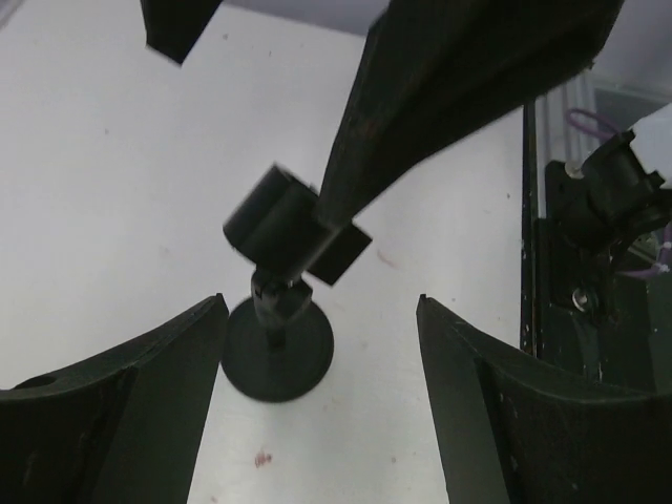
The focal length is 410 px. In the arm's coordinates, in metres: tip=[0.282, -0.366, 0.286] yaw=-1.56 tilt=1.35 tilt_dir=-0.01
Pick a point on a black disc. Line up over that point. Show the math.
Black disc: pixel (271, 375)
Going straight down, the gripper lands at: (306, 406)
Error right in the picture ≈ -0.034 m
Error up in the picture ≈ 0.026 m
Picture right, in the arm's axes = (cos(yaw), sin(yaw)) = (cos(-1.56), sin(-1.56)) = (0.011, -1.000)
Picture up, in the arm's axes = (-sin(yaw), cos(yaw)) = (1.000, 0.011)
Move = error right * picture right + error up * picture up = -0.034 * (0.011, -1.000) + 0.026 * (1.000, 0.011) = (0.026, 0.034) m
Goal = tip + move = (0.282, -0.366) + (0.026, 0.034) = (0.308, -0.332) m
Distance to move = sqrt(0.026^2 + 0.034^2) = 0.043 m
Lined up before the move (within 0.02 m)? 0.043 >= 0.02, so no
